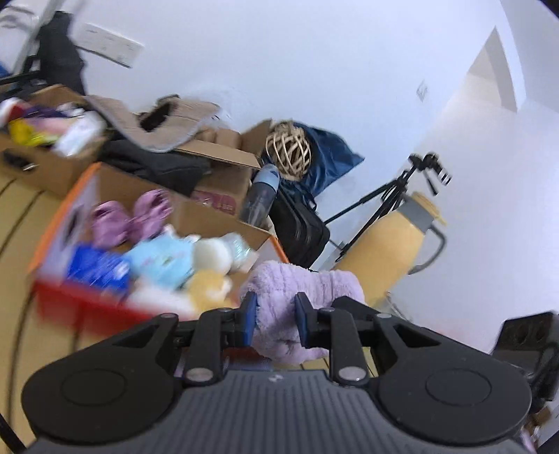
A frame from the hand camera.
the surface at (332, 418)/the surface at (135, 55) closer to camera = The surface at (332, 418).
more remote of the surface at (325, 100) and the surface at (166, 49) = The surface at (325, 100).
the surface at (378, 225) depth = 21 inches.
depth to the surface at (463, 285) = 62 inches.
3D distance between the surface at (474, 102) and the surface at (332, 418) = 108 inches.
the surface at (474, 102) depth value = 65 inches.
range the surface at (325, 100) to the surface at (135, 55) = 30 inches.
